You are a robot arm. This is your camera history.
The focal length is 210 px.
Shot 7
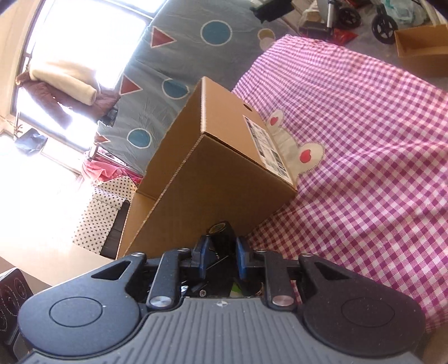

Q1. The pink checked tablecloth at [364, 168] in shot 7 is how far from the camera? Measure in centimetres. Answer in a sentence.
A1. Along the camera's viewing axis, the pink checked tablecloth at [364, 168] in shot 7 is 13.1 centimetres out.

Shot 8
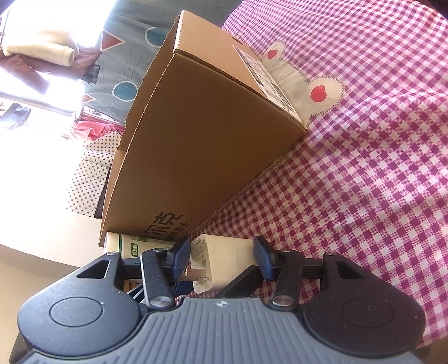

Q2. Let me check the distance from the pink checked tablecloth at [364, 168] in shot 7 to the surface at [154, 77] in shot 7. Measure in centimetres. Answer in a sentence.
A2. Between the pink checked tablecloth at [364, 168] in shot 7 and the surface at [154, 77] in shot 7, the distance is 153.0 centimetres.

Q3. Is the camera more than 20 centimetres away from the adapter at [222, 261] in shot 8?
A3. No.

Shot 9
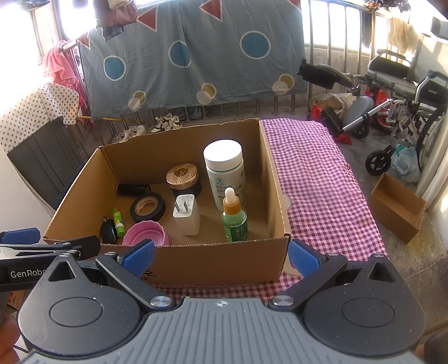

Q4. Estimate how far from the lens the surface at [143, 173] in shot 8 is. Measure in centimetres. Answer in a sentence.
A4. The surface at [143, 173] in shot 8 is at a depth of 15.0 centimetres.

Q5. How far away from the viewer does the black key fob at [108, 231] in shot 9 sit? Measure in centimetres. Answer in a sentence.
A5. The camera's distance to the black key fob at [108, 231] in shot 9 comes out to 31.4 centimetres.

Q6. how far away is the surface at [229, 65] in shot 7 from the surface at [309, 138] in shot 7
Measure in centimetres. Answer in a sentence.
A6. The straight-line distance between the surface at [309, 138] in shot 7 and the surface at [229, 65] in shot 7 is 134.6 centimetres.

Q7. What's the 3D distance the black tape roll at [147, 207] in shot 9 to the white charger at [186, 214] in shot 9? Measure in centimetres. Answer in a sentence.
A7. The black tape roll at [147, 207] in shot 9 and the white charger at [186, 214] in shot 9 sit about 11.4 centimetres from each other.

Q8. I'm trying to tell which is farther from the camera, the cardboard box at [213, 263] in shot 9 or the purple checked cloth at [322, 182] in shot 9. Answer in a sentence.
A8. Of the cardboard box at [213, 263] in shot 9 and the purple checked cloth at [322, 182] in shot 9, the one sitting further away is the purple checked cloth.

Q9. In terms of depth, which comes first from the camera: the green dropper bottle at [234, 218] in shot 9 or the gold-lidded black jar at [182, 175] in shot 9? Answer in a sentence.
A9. The nearer to the camera, of the green dropper bottle at [234, 218] in shot 9 and the gold-lidded black jar at [182, 175] in shot 9, is the green dropper bottle.

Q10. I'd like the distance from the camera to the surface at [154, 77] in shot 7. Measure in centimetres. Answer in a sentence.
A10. The distance between the lens and the surface at [154, 77] in shot 7 is 129.0 centimetres.

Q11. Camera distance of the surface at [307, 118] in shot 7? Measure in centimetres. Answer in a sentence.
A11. The surface at [307, 118] in shot 7 appears at a camera distance of 21.9 centimetres.

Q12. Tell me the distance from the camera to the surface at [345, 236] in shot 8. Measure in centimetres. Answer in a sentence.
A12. Along the camera's viewing axis, the surface at [345, 236] in shot 8 is 10.3 centimetres out.

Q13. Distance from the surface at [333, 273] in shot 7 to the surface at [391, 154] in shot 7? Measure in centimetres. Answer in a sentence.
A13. A straight line from the surface at [391, 154] in shot 7 to the surface at [333, 273] in shot 7 would be 10.3 centimetres long.

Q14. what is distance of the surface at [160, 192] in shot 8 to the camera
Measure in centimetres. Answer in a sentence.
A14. The picture puts the surface at [160, 192] in shot 8 at a depth of 17.5 centimetres.

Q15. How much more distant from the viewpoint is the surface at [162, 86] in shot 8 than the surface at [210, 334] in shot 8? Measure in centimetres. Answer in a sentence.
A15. Seen from the camera, the surface at [162, 86] in shot 8 lies further off than the surface at [210, 334] in shot 8 by about 5.4 centimetres.

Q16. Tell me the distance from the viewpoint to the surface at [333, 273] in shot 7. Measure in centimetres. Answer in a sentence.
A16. Seen from the camera, the surface at [333, 273] in shot 7 lies at a depth of 7.3 centimetres.

